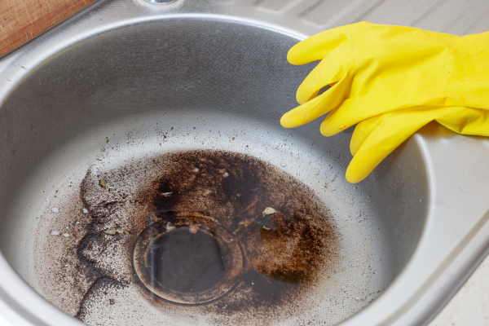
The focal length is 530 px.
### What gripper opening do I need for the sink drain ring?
11.2 centimeters.

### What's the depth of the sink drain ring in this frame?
53.7 centimeters.

